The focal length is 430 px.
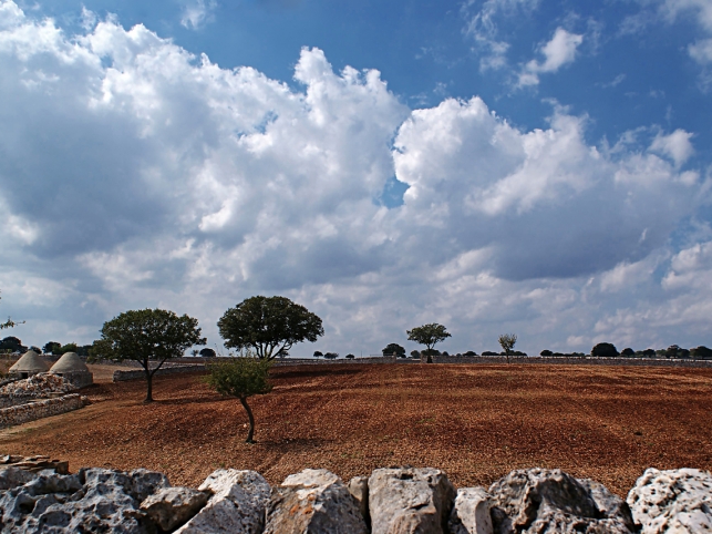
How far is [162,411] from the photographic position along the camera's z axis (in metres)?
27.5

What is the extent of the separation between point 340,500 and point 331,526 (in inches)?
20.9

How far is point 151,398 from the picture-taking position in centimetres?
3434

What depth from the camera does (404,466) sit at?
835 cm

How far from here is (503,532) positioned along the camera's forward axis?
713cm

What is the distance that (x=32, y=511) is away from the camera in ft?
25.7

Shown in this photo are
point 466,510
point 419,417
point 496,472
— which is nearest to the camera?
point 466,510

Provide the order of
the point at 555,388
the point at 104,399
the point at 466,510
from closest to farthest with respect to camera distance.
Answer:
the point at 466,510 → the point at 555,388 → the point at 104,399

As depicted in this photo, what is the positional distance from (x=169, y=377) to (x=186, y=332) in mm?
19982

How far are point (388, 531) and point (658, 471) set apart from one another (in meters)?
4.84

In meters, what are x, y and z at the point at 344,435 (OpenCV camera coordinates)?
(-0.47, 7.29, 18.23)

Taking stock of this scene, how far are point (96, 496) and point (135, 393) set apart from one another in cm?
3597

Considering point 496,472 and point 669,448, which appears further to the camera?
point 669,448

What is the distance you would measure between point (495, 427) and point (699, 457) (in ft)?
23.0

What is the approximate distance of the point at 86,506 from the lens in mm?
7840

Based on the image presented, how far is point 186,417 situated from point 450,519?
21.3 meters

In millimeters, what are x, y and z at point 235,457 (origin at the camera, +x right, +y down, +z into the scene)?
(-4616, 7313, 16333)

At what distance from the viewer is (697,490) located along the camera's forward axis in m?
6.44

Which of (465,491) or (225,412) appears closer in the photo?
(465,491)

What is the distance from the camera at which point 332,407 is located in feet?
83.1

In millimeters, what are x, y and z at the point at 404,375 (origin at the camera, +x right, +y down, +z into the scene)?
(5127, 11435, 44495)

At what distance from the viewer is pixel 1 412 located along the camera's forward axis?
2696 centimetres

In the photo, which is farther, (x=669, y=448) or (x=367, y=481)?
(x=669, y=448)
